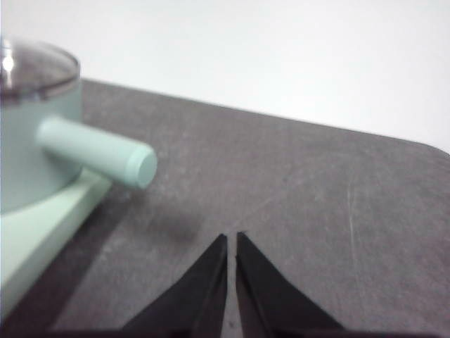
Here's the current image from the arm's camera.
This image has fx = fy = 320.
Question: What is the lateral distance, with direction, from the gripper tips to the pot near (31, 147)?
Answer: 14.3cm to the left

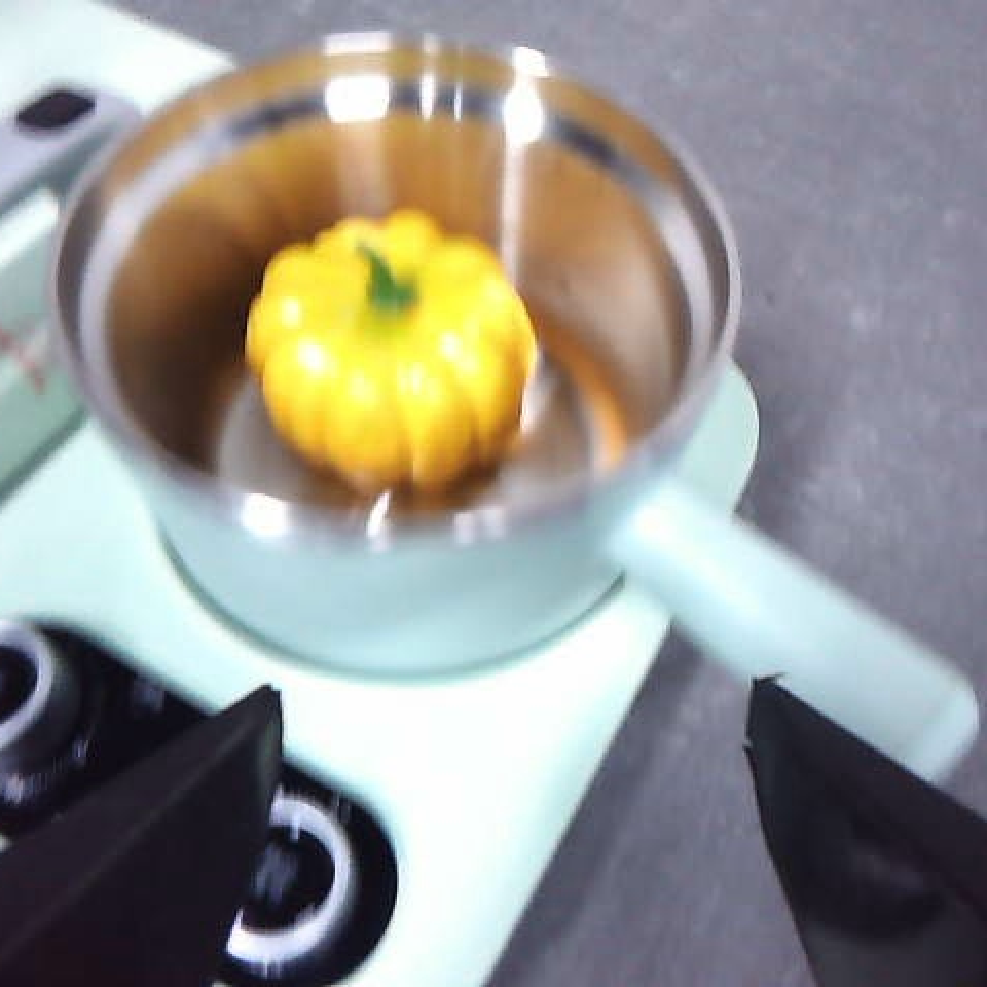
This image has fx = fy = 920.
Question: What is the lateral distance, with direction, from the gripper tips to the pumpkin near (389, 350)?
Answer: 3.3cm to the left

